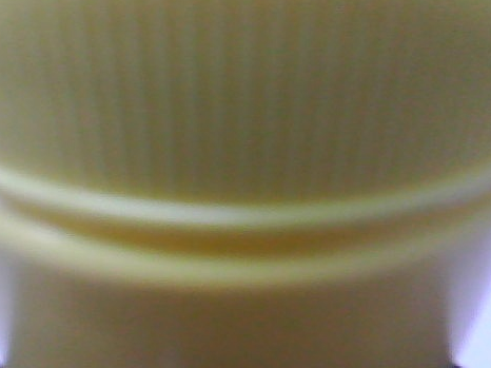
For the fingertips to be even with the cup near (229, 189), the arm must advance 4cm.
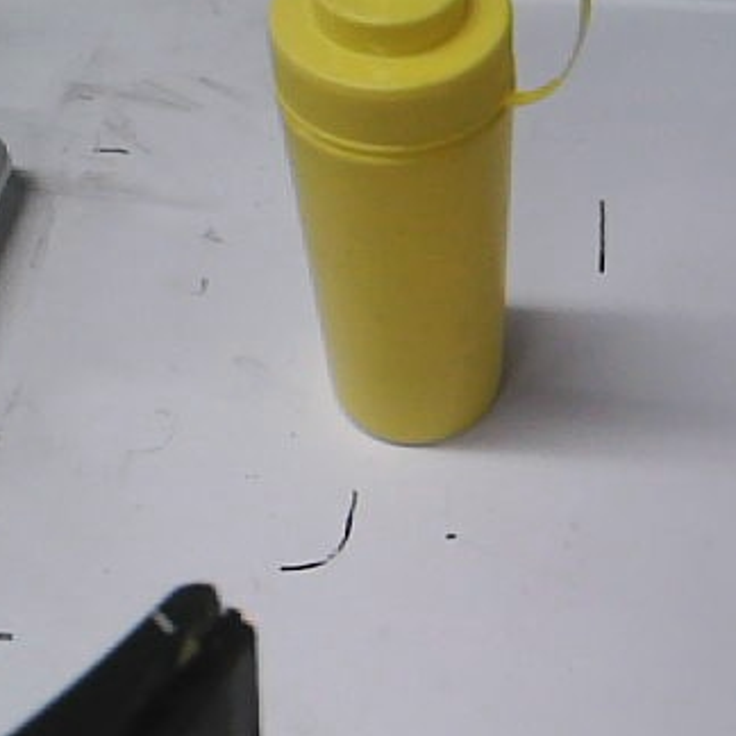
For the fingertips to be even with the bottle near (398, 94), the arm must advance 17cm.
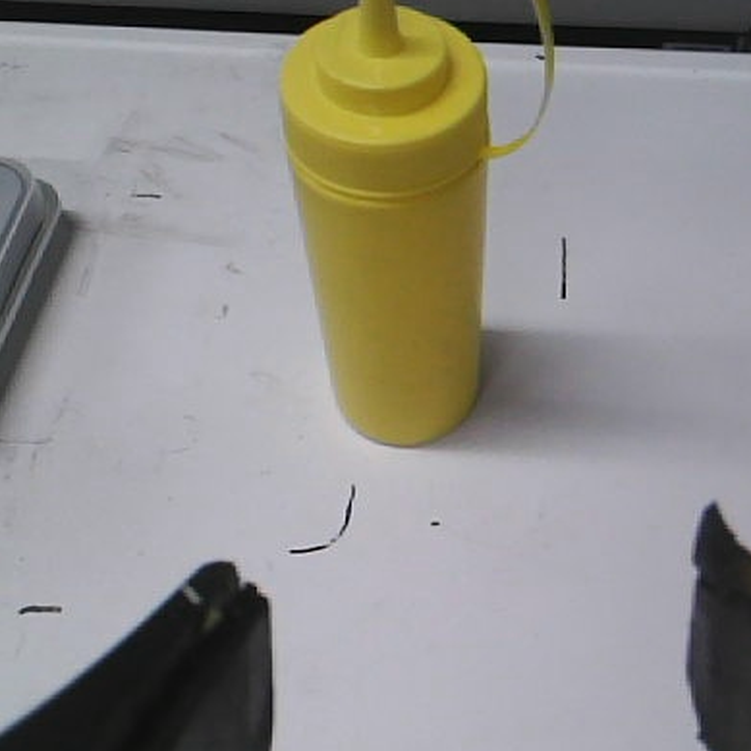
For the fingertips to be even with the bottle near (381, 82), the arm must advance 17cm.
